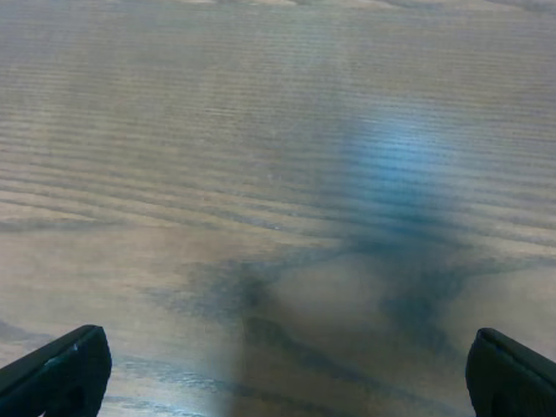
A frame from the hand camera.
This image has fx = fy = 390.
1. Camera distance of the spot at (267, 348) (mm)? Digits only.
184
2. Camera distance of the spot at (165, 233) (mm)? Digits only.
212
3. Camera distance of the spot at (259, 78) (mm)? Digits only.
253
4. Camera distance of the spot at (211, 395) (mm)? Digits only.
176
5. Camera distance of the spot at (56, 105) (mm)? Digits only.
255
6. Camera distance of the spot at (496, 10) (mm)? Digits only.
268
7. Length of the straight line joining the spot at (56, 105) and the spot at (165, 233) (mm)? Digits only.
124
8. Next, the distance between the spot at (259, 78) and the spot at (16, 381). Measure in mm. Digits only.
221
